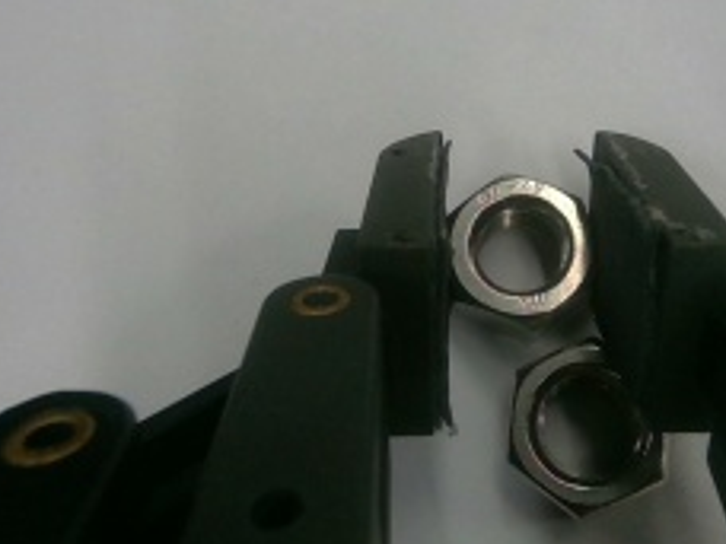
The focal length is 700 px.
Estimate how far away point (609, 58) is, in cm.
12.4
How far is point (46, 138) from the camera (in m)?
0.133
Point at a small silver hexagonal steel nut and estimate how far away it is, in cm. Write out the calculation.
Pixel: (609, 475)
Endpoints: (528, 367), (621, 497)
Span in the image = √((621 - 528)² + (497 - 367)²) = 160 px
True span ≈ 1.8 cm
Depth = focal length × true span / span in the image = 700 × 1.8 / 160 = 7.9 cm
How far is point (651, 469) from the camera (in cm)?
7.8
